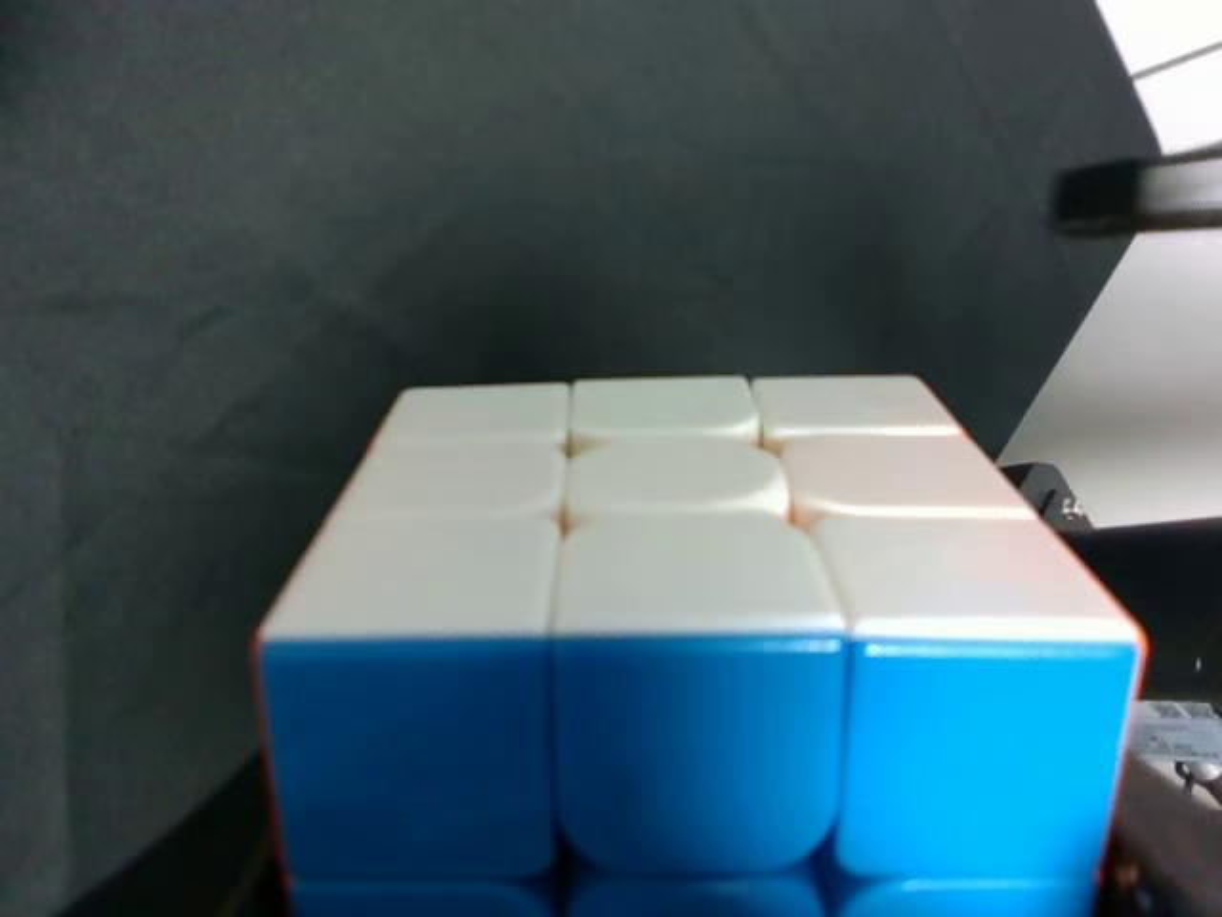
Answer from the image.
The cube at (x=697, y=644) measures 1.9 centimeters across.
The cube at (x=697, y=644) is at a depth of 7.5 centimeters.
